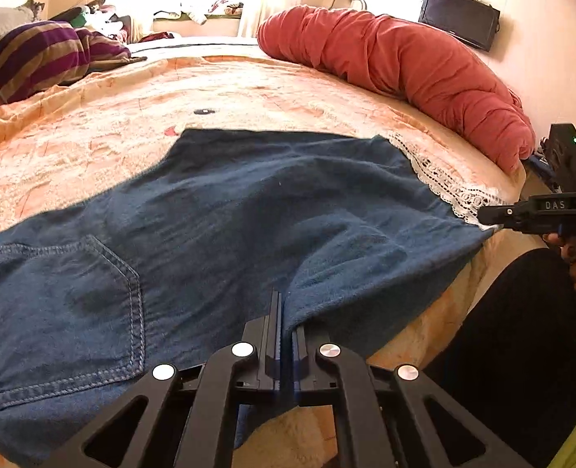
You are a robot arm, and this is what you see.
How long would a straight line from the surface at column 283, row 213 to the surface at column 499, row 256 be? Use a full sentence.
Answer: The distance separating the surface at column 283, row 213 and the surface at column 499, row 256 is roughly 30.5 centimetres.
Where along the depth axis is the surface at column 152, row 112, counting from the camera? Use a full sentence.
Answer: The surface at column 152, row 112 is at a depth of 31.5 centimetres.
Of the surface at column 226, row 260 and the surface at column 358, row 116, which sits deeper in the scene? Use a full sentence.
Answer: Between the surface at column 226, row 260 and the surface at column 358, row 116, the one lying at greater depth is the surface at column 358, row 116.
